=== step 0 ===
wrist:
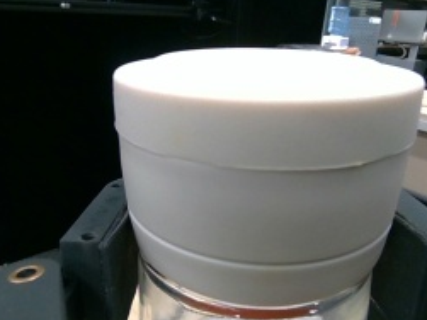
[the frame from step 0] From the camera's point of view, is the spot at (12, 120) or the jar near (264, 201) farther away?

The spot at (12, 120).

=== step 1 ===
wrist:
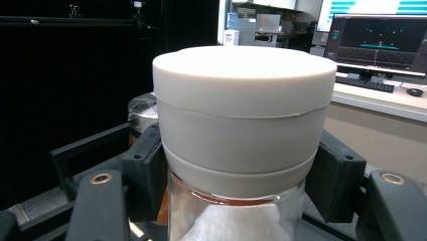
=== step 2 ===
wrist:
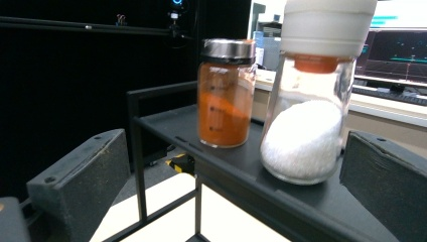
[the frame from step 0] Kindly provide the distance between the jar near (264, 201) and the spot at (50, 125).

4.5 ft.

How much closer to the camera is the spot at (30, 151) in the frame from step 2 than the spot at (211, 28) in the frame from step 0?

1.2 ft.

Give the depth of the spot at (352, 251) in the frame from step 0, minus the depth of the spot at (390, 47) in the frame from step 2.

-4.7 ft.

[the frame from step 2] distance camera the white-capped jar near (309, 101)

0.5 ft.

